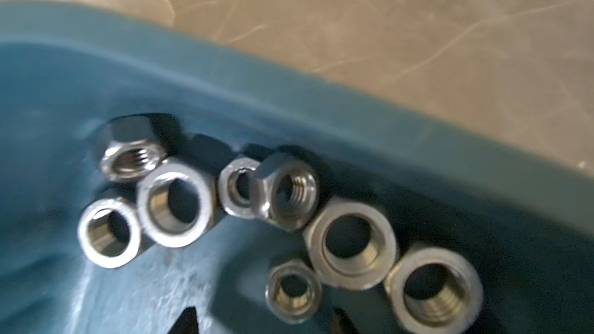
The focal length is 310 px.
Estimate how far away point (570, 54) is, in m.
0.094
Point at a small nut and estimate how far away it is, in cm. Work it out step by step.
Position in the image: (296, 304)
Edge pixels: (276, 265), (309, 318)
Size in pixels = sqrt((309 - 276)^2 + (318 - 265)^2) = 62 px
Physical size: about 2.0 cm
Depth = focal length * physical size / size in pixels = 310 * 2.0 / 62 = 10.0 cm
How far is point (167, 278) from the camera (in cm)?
11.1
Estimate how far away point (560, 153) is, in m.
0.095
